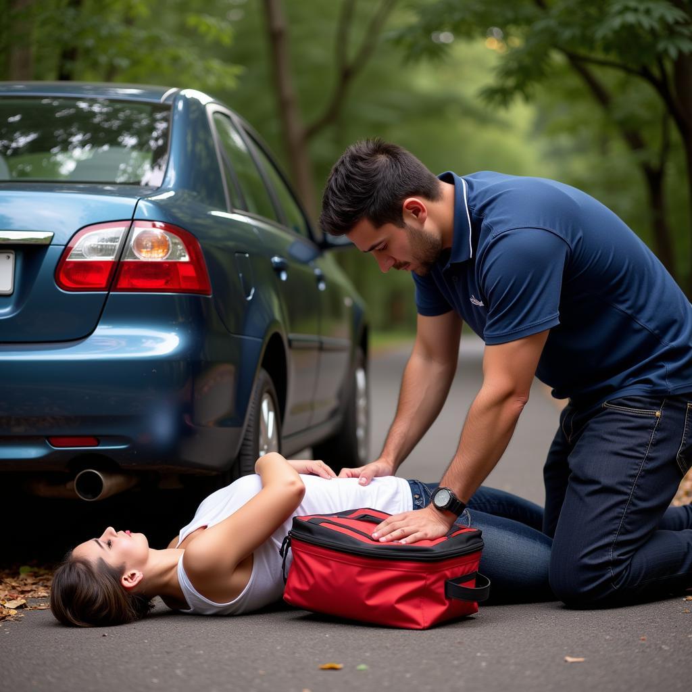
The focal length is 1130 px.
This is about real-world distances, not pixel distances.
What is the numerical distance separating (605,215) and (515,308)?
2.01 feet

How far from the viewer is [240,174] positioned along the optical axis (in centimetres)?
518

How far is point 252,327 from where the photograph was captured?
447 centimetres

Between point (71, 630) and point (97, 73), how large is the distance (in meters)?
11.1

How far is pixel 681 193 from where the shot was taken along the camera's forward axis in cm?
2000

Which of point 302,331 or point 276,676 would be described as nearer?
point 276,676

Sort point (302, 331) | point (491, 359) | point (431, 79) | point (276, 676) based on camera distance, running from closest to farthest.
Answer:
point (276, 676)
point (491, 359)
point (302, 331)
point (431, 79)

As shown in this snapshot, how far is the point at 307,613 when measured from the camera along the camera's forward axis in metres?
3.75

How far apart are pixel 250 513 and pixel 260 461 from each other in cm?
28

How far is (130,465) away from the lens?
3938 mm

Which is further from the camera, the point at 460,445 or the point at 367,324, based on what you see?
the point at 367,324

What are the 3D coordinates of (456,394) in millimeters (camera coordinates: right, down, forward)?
(1319, 585, 13523)

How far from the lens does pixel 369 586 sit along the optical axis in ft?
11.0

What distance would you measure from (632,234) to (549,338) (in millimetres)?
479

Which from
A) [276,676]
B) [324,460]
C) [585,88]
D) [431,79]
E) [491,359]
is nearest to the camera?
[276,676]

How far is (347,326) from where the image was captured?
668 centimetres

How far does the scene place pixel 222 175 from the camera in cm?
475

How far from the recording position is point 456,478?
11.6 ft

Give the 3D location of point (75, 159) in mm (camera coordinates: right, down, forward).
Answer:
(-1081, -746, 4523)

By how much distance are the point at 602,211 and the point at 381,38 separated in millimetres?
9533

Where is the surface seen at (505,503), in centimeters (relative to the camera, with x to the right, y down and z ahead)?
(60, 59, 426)

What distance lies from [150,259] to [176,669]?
5.06 feet

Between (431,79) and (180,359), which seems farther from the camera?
(431,79)
